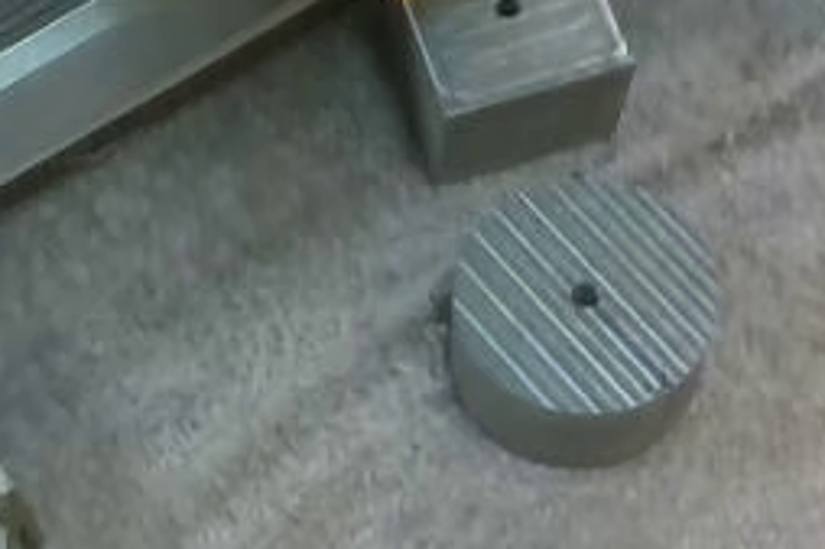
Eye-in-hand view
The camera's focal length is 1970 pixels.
What gripper opening do I need for the grey disc at (586, 293)? I need it in mm.
Approx. 48 millimetres

From where this photo was taken, how far away is the grey disc at (586, 293)? I need it in mm.
Approx. 372 millimetres

